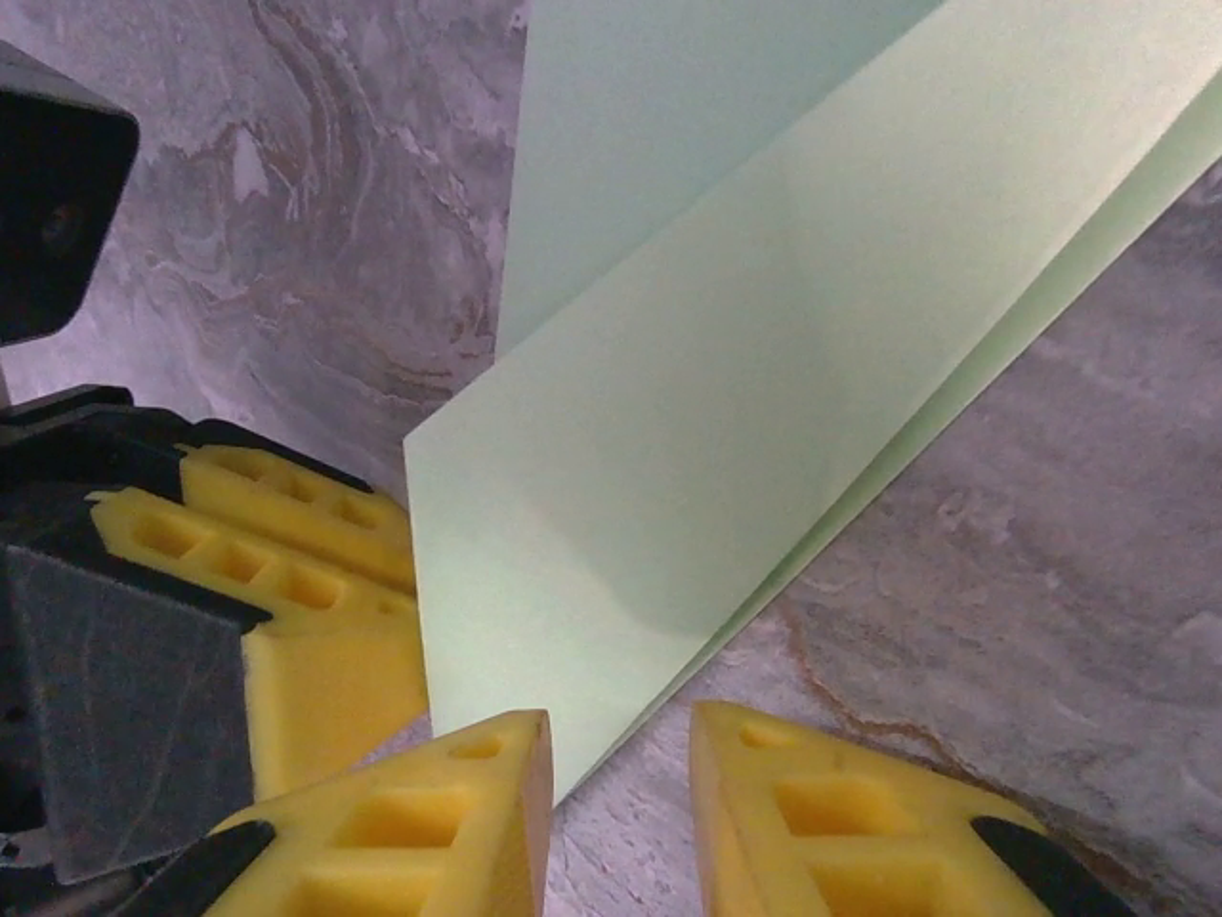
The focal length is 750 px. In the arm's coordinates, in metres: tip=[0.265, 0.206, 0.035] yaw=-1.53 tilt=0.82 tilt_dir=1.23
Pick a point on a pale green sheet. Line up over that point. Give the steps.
Pale green sheet: at (680, 438)
Where the gripper would land: (725, 684)
Error right in the image ~ -0.002 m
Error up in the image ~ 0.037 m
Image right, in the arm's axes = (cos(yaw), sin(yaw)) = (cos(-1.53), sin(-1.53)) = (0.041, -0.999)
Image up, in the arm's axes = (-sin(yaw), cos(yaw)) = (0.999, 0.041)
Move = error right * image right + error up * image up = -0.002 * (0.041, -0.999) + 0.037 * (0.999, 0.041) = (0.037, 0.004) m
New position = tip + move = (0.265, 0.206) + (0.037, 0.004) = (0.302, 0.210) m
Length of the move = sqrt(0.037**2 + 0.004**2) = 0.037 m
Lined up before the move (within 0.02 m)? 0.037 >= 0.02, so no
